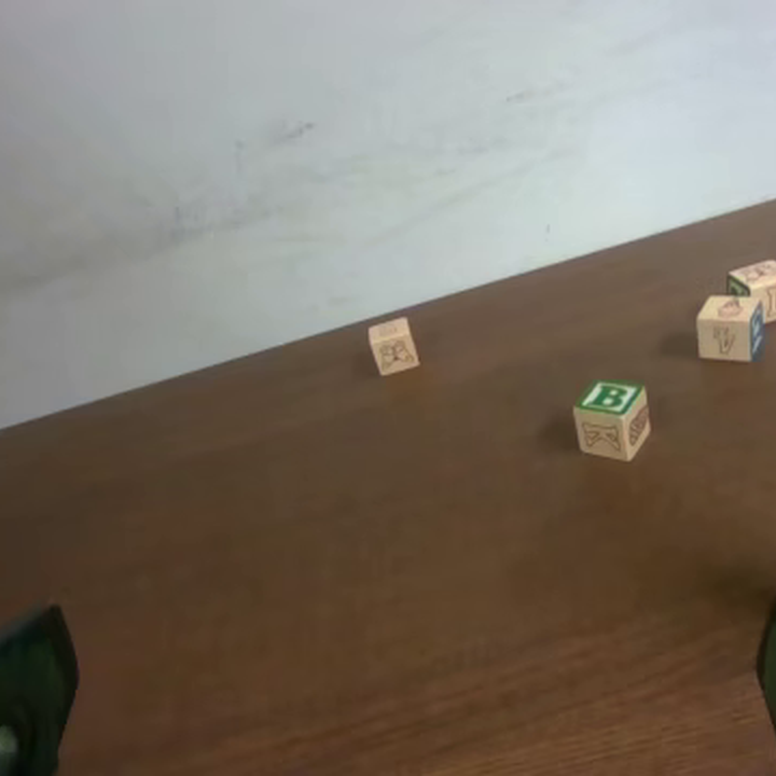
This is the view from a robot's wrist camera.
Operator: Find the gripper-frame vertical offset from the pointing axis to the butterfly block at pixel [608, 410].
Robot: 0.101 m down
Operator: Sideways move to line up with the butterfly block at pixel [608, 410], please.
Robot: 0.099 m right
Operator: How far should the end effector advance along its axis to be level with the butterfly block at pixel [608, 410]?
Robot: Around 0.258 m
